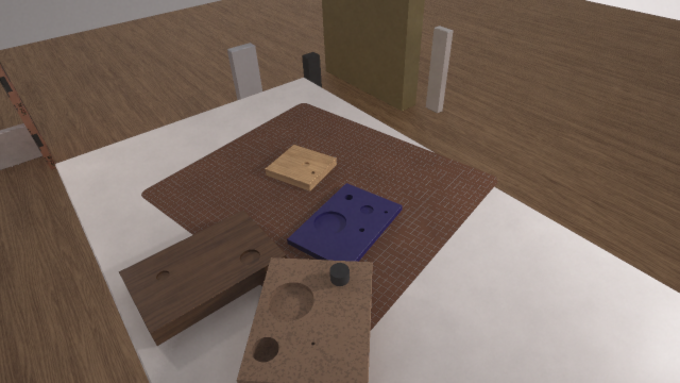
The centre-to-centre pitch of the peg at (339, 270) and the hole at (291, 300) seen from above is 7 centimetres.
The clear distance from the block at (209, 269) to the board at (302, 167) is 11 centimetres.
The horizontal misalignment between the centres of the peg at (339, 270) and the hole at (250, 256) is 13 centimetres.
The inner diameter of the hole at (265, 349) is 3 centimetres.
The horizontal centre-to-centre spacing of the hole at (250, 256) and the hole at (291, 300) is 11 centimetres.
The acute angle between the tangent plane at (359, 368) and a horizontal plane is 0 degrees.
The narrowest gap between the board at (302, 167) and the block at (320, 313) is 19 centimetres.
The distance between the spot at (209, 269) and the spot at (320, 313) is 17 centimetres.
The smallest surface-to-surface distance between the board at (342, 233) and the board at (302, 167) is 5 centimetres.
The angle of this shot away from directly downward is 50 degrees.
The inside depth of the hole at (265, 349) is 2 centimetres.
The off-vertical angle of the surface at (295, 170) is 90 degrees.
